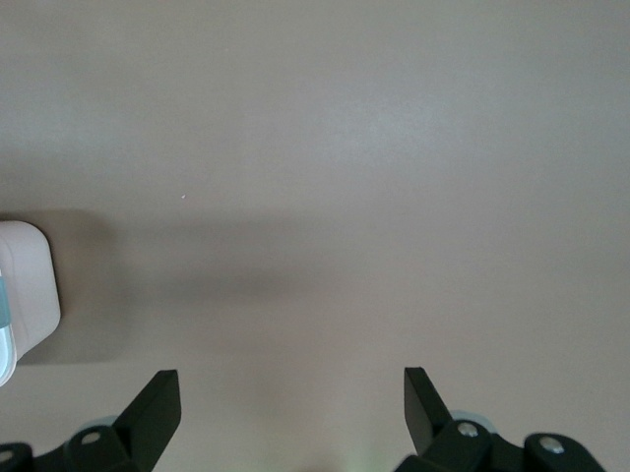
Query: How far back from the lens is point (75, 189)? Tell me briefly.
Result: 0.588 m or so.
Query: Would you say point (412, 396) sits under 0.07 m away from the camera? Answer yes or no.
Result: No
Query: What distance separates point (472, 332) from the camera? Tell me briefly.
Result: That's 0.618 m.
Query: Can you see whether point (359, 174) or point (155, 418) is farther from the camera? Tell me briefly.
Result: Point (359, 174), it's more distant.
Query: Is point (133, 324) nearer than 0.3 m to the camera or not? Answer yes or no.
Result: No
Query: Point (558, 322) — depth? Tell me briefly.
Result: About 0.611 m from the camera.
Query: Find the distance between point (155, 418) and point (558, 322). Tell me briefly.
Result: I'd say 0.660 m.
